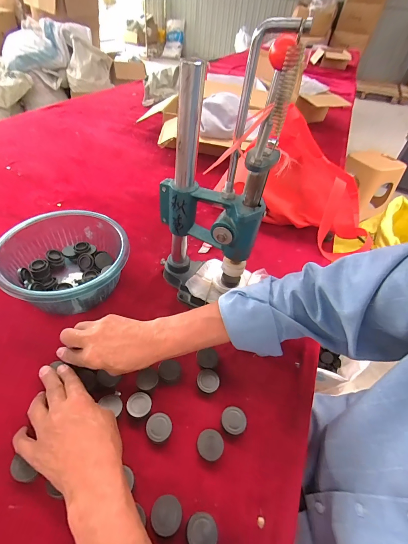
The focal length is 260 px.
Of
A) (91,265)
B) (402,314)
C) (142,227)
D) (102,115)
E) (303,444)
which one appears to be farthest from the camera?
(102,115)

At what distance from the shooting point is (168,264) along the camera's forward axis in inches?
19.85

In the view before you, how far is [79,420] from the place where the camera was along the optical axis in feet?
0.93

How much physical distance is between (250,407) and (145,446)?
0.498ft

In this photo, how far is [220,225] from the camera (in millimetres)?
378

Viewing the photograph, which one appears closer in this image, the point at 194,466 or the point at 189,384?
the point at 194,466

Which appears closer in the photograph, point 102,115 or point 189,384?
point 189,384

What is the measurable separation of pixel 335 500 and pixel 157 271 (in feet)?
1.42

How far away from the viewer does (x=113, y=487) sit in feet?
0.81

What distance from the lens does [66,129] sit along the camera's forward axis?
3.219ft

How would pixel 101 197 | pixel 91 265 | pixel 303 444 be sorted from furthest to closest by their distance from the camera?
pixel 101 197 → pixel 91 265 → pixel 303 444

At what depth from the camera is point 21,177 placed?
0.72 metres

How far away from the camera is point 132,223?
639 mm

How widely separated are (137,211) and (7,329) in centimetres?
39.2

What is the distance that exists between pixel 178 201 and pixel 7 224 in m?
0.45

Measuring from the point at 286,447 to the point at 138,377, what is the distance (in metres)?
0.22

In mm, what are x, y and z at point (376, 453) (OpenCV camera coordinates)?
(188, 199, 305)

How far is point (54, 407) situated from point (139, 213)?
1.593 feet

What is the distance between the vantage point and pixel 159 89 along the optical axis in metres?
1.22

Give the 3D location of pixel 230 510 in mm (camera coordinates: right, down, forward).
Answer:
(28, 269, 303)

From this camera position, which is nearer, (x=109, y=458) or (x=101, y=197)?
(x=109, y=458)

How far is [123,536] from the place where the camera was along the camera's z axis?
0.727 ft

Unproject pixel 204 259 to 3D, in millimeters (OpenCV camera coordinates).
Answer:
(-1, -30, 594)
